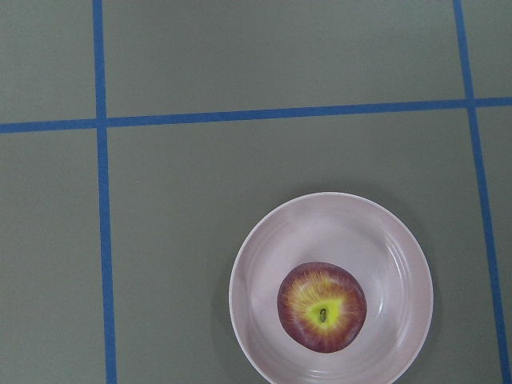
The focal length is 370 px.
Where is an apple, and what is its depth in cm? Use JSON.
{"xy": [321, 298], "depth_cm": 31.6}
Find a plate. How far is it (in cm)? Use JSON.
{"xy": [344, 230], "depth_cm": 39.0}
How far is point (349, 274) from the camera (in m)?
0.33
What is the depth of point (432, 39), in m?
0.42
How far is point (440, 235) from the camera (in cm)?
40.1
